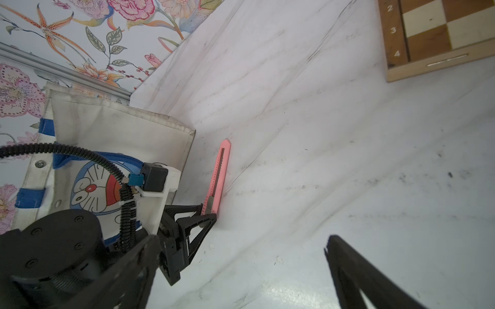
To grasp the wooden chessboard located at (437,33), the jaws have to slide right.
The gripper's vertical error to the wooden chessboard, expressed in its own frame, is 104 millimetres up.
The estimated depth of the wooden chessboard from the camera is 155 millimetres.
